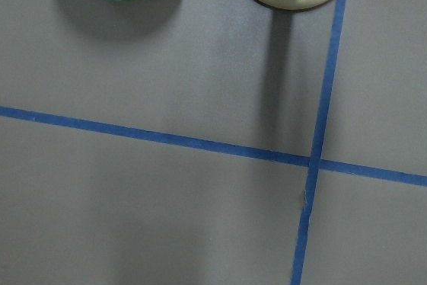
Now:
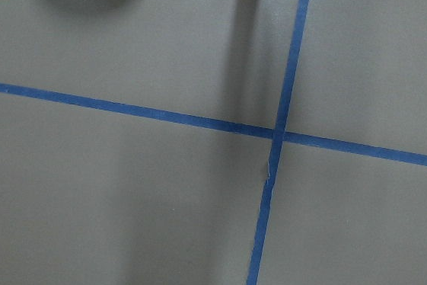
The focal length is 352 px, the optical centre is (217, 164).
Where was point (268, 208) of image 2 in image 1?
[305, 236]
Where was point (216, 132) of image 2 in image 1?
[252, 161]
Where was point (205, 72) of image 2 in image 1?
[240, 100]
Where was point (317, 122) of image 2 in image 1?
[352, 150]
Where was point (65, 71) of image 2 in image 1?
[95, 98]
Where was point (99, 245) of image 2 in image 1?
[133, 277]
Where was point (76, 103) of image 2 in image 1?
[107, 131]
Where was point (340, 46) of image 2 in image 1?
[373, 75]
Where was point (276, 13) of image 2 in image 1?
[310, 42]
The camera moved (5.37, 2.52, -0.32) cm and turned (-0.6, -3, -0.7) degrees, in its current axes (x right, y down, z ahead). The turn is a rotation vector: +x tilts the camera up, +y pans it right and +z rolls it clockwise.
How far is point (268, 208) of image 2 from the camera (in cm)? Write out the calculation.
Same point in image 1: (305, 236)
Lens distortion: small
Without the rotation = (305, 236) rotated by (0.6, 3, 0.7) degrees = (324, 234)
Shift in x = 324 - 268 = 56 px
Pixels from centre = 324 - 217 = 107 px
Depth = (focal length · move right - pixels from centre · move ahead) / shift = (352 · 5.37 - 107 · (-0.32)) / 56 = (1890.24 - (-34.24)) / 56 = 1924.48 / 56 = 34.4 cm
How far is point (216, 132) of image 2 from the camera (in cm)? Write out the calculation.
Same point in image 1: (252, 161)
Lens distortion: small
Without the rotation = (252, 161) rotated by (0.6, 3, 0.7) degrees = (271, 158)
Shift in x = 271 - 216 = 55 px
Pixels from centre = 271 - 217 = 54 px
Depth = (focal length · move right - pixels from centre · move ahead) / shift = (352 · 5.37 - 54 · (-0.32)) / 55 = (1890.24 - (-17.28)) / 55 = 1907.52 / 55 = 34.7 cm
